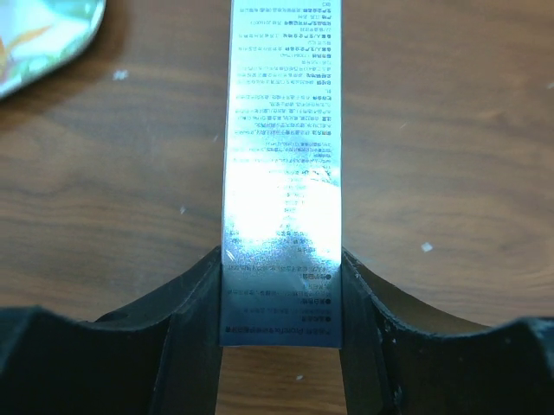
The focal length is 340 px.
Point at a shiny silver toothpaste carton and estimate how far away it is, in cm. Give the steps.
Position in the image: (281, 130)
Opposite edges: (223, 173), (340, 173)
Span in the image = 340 − 223 = 117 px
Real span ≈ 4.4 cm
Depth = focal length × real span / span in the image = 340 × 4.4 / 117 = 12.8 cm
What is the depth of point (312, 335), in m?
0.119
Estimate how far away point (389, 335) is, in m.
0.066
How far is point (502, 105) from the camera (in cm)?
21.7
